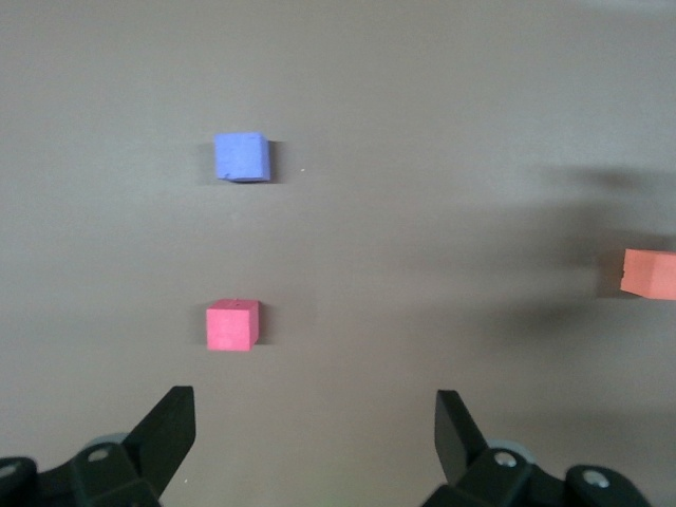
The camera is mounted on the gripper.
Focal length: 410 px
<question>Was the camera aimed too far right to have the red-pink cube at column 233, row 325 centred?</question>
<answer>Yes.</answer>
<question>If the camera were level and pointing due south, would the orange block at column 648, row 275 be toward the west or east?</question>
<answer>West.</answer>
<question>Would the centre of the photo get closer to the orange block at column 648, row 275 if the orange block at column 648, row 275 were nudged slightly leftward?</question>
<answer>Yes.</answer>
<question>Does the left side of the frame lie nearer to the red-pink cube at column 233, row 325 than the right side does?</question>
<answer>Yes.</answer>
